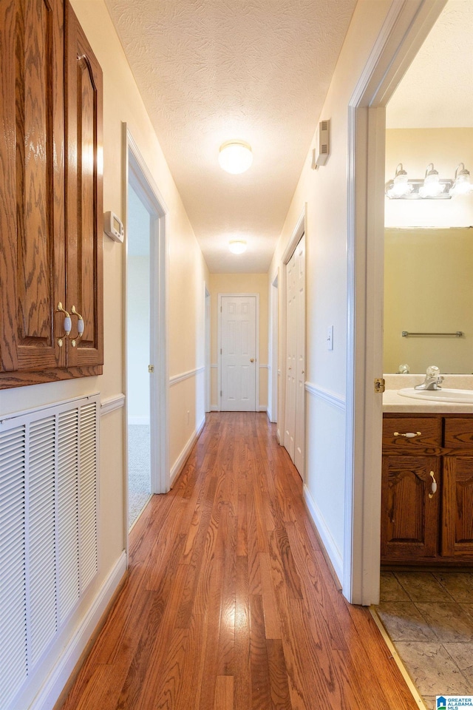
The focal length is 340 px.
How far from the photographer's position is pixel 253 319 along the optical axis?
596cm

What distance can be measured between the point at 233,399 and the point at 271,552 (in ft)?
14.0

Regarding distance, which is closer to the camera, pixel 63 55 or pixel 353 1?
pixel 63 55

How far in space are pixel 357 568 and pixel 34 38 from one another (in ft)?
6.47

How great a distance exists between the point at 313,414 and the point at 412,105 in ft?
6.11

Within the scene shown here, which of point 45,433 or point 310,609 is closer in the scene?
point 45,433

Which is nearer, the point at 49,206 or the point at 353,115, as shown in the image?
the point at 49,206

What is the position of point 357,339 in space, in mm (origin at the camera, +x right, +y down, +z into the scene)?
(482, -63, 1357)

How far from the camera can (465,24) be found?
4.74ft

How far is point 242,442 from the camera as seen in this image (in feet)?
12.8

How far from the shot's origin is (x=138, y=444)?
3.80 meters

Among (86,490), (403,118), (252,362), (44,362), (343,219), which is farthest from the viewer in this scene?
(252,362)

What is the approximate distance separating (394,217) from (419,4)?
125 centimetres

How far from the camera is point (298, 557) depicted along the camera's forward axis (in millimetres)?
1704

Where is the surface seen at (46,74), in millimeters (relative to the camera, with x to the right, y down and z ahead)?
(-497, -733, 889)

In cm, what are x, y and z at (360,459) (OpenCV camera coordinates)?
(50, 42, 136)

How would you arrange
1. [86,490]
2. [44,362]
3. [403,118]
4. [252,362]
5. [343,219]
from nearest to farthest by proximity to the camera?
[44,362] < [86,490] < [343,219] < [403,118] < [252,362]

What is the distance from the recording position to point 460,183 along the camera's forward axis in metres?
1.97

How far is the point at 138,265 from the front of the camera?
5078 millimetres

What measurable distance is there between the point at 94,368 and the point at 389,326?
1706 millimetres

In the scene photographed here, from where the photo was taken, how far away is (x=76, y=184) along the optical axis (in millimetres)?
1060

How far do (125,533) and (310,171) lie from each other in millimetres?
2391

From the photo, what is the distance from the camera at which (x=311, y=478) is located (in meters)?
2.23
